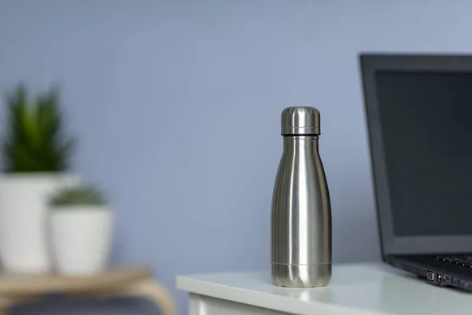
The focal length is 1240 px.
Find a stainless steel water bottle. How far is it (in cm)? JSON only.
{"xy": [301, 205], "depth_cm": 142.5}
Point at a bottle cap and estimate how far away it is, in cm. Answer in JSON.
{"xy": [300, 121], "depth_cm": 144.5}
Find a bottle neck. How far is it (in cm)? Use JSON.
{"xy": [300, 143], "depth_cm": 144.5}
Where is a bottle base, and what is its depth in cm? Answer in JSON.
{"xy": [301, 275], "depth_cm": 142.9}
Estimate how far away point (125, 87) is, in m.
2.418
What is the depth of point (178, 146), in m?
2.357
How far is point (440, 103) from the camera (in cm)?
164.1
